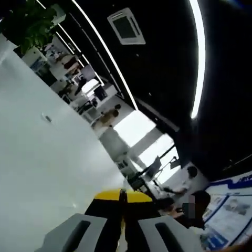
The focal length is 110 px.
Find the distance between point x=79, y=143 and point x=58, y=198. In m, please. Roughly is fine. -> 0.4
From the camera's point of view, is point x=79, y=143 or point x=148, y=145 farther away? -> point x=148, y=145
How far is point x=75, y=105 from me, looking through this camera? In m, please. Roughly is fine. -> 2.6
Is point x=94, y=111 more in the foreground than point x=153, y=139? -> Yes
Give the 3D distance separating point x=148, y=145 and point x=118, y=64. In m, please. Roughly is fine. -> 3.7
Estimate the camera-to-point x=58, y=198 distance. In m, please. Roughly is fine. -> 0.2
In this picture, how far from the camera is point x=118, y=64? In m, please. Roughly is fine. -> 3.8
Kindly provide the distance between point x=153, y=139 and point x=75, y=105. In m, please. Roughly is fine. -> 3.7
